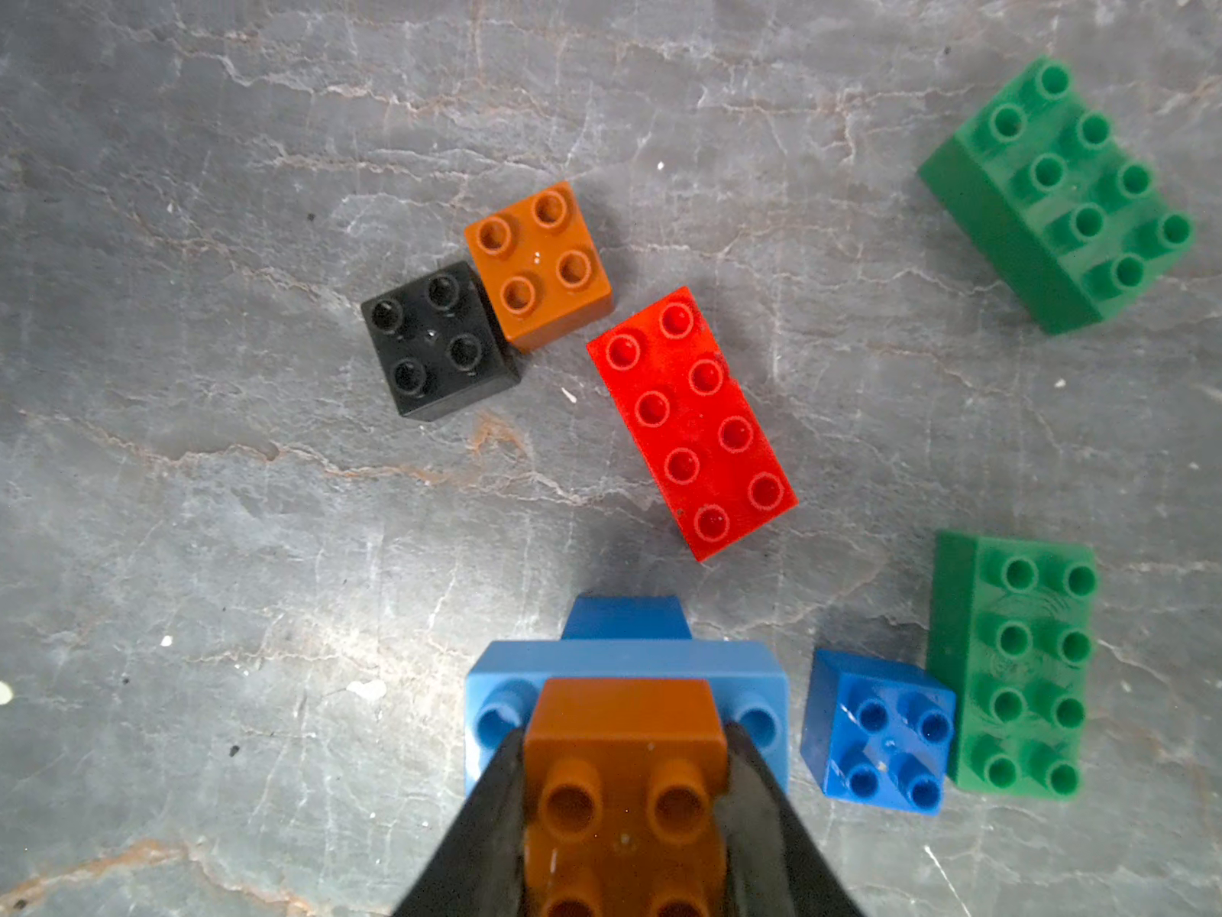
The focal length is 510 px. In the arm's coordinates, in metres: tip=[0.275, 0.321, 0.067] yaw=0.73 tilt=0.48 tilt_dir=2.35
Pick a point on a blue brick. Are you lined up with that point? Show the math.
Blue brick: at (881, 711)
Where the gripper would land: (628, 749)
Offset right in the image ≈ 0.066 m
Offset up in the image ≈ -0.011 m (measured parallel to the ground, though from here the point appears above the landing spot)
Image right, in the arm's axes = (cos(yaw), sin(yaw)) = (cos(0.73), sin(0.73)) = (0.745, 0.667)
Image up, in the arm's axes = (-sin(yaw), cos(yaw)) = (-0.667, 0.745)
Move = offset right × image right + offset up × image up = 0.066 × (0.745, 0.667) + (-0.011) × (-0.667, 0.745) = (0.057, 0.036) m
Goal = tip + move = (0.275, 0.321) + (0.057, 0.036) = (0.332, 0.357) m
Distance to move = √(0.057² + 0.036²) = 0.067 m
Lined up (within 0.02 m)? 0.067 ≥ 0.02, so no
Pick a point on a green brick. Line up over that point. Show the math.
Green brick: at (1060, 208)
Where the gripper would land: (628, 749)
Offset right in the image ≈ 0.114 m
Offset up in the image ≈ 0.115 m
Image right, in the arm's axes = (cos(yaw), sin(yaw)) = (cos(0.73), sin(0.73)) = (0.745, 0.667)
Image up, in the arm's axes = (-sin(yaw), cos(yaw)) = (-0.667, 0.745)
Move = offset right × image right + offset up × image up = 0.114 × (0.745, 0.667) + 0.115 × (-0.667, 0.745) = (0.008, 0.162) m
Goal = tip + move = (0.275, 0.321) + (0.008, 0.162) = (0.283, 0.483) m
Distance to move = √(0.008² + 0.162²) = 0.162 m
Already lined up (within 0.02 m)? 0.162 ≥ 0.02, so no
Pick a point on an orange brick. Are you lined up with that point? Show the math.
Orange brick: at (535, 256)
Where the gripper would land: (628, 749)
Offset right in the image ≈ -0.027 m
Offset up in the image ≈ 0.102 m
Image right, in the arm's axes = (cos(yaw), sin(yaw)) = (cos(0.73), sin(0.73)) = (0.745, 0.667)
Image up, in the arm's axes = (-sin(yaw), cos(yaw)) = (-0.667, 0.745)
Move = offset right × image right + offset up × image up = -0.027 × (0.745, 0.667) + 0.102 × (-0.667, 0.745) = (-0.088, 0.058) m
Goal = tip + move = (0.275, 0.321) + (-0.088, 0.058) = (0.187, 0.379) m
Distance to move = √((-0.088)² + 0.058²) = 0.105 m
Lined up (within 0.02 m)? 0.105 ≥ 0.02, so no
